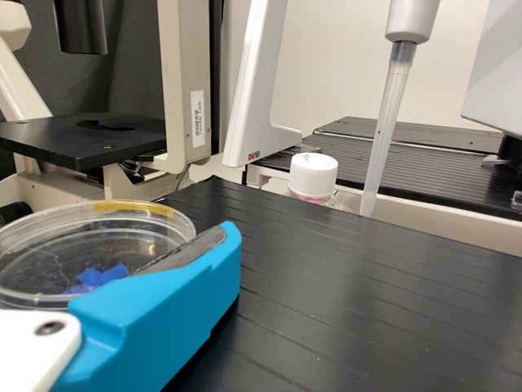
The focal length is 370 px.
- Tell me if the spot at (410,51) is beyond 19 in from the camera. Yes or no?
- no
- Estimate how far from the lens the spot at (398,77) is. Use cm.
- 31.4 cm
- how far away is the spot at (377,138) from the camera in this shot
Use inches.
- 13.0 in
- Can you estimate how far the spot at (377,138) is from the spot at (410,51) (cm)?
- 7.5 cm
